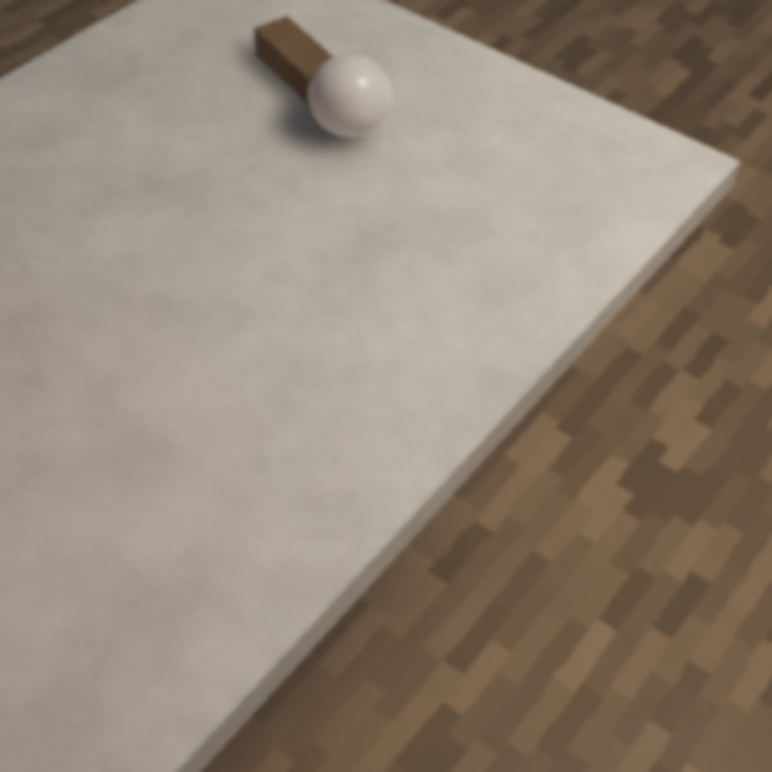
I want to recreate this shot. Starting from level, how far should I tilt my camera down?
50 degrees.
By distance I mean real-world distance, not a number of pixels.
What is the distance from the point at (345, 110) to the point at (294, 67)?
92 millimetres.
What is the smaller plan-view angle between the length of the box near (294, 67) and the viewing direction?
35 degrees.
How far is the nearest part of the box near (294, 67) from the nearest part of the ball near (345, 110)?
14 millimetres.
